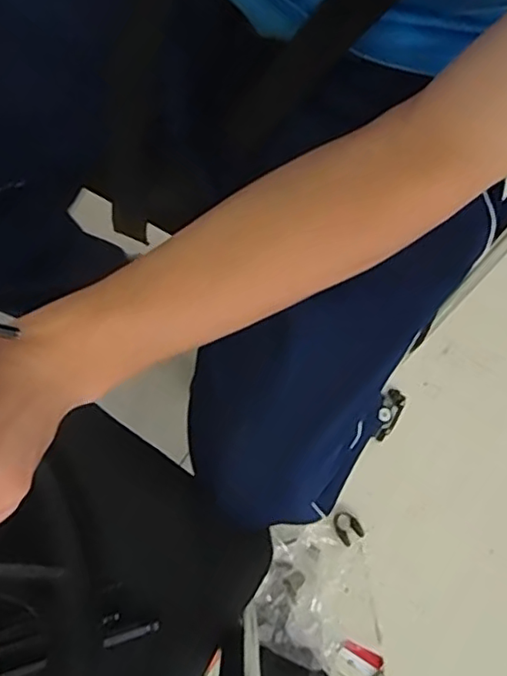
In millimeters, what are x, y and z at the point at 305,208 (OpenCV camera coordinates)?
(26, -66, 309)

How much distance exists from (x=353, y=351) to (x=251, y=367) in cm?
6.6

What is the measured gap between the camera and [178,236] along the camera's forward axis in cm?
31.4

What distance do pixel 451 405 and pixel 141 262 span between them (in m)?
0.744

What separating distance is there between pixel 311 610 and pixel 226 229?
686mm

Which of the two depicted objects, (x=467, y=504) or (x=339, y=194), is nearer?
(x=339, y=194)

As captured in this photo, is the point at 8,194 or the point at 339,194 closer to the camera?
the point at 339,194

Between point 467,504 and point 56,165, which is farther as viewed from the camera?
point 467,504

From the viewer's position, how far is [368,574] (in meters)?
0.861

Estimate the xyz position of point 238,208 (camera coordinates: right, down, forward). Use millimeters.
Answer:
(-8, -67, 316)

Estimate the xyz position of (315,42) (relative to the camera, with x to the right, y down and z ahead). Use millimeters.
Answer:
(39, -188, 391)

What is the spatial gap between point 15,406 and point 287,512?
0.712ft

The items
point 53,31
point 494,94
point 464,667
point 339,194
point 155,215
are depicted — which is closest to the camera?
point 494,94

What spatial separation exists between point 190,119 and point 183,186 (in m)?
0.048

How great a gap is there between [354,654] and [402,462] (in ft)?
0.924

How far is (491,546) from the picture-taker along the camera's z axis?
0.910 meters

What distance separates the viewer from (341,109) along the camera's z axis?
0.395m

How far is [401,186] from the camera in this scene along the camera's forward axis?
305mm

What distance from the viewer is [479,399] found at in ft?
3.094

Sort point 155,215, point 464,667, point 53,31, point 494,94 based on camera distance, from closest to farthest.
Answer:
point 494,94
point 53,31
point 155,215
point 464,667

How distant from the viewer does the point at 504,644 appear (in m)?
0.877

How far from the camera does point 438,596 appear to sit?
88.3cm

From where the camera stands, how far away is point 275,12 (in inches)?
16.01
